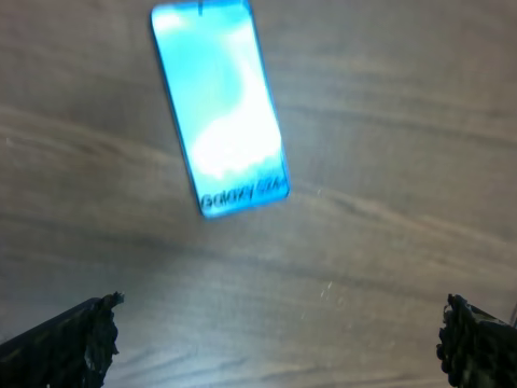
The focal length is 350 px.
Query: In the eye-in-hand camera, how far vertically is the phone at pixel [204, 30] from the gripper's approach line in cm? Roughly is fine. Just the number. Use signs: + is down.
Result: -7
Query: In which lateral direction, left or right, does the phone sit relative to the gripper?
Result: left
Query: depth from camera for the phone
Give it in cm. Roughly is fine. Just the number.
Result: 26
